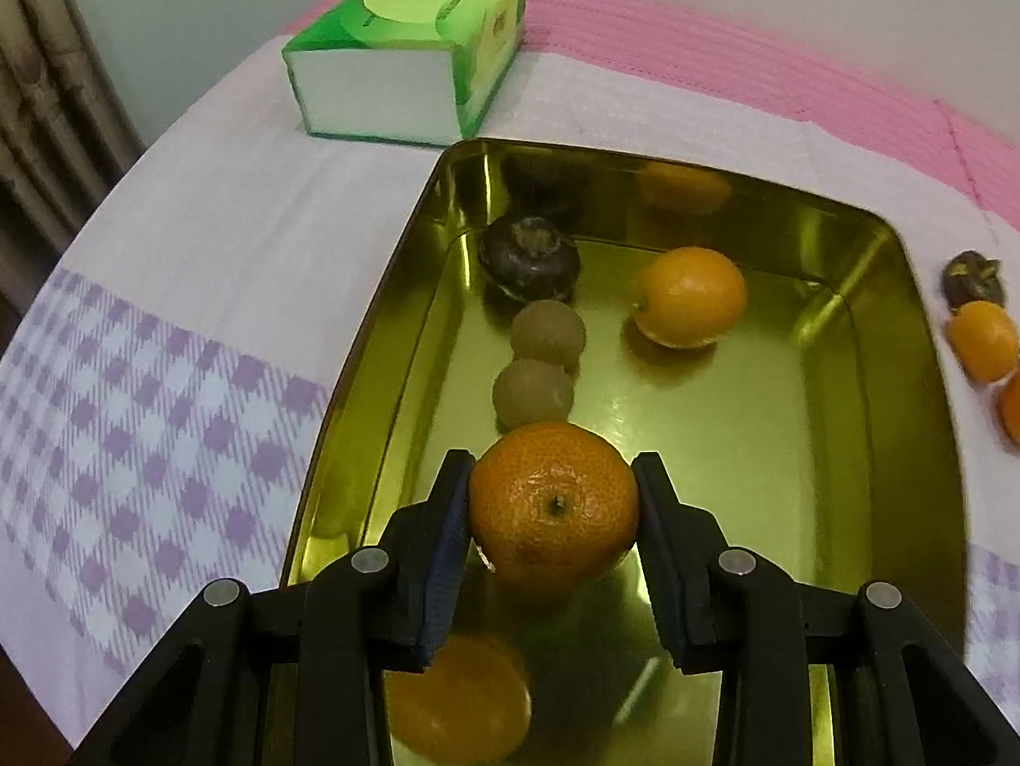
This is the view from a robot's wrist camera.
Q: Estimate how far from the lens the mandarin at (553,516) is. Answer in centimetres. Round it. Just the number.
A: 9
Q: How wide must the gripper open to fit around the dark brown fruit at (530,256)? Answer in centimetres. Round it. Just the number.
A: 4
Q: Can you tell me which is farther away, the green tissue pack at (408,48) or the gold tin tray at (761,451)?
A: green tissue pack
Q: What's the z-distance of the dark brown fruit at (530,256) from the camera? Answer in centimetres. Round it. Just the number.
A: 17
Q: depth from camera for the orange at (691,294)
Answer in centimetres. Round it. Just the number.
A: 16
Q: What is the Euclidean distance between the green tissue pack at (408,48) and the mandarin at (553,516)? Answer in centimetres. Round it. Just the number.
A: 20
